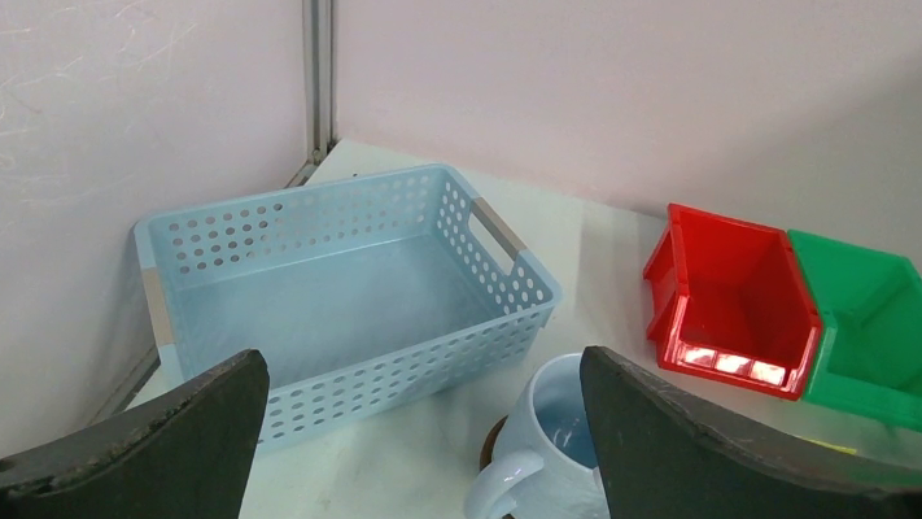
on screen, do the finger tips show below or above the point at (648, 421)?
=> Above
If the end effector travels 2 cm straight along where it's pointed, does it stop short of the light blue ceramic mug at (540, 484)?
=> Yes
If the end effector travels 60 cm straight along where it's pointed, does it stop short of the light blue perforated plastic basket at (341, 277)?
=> No
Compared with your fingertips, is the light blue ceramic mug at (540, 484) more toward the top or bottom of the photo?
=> Bottom
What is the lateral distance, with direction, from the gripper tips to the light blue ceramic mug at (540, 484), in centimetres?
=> 6.8 cm to the right
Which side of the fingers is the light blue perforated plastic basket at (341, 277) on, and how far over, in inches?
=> 3.3 in to the left
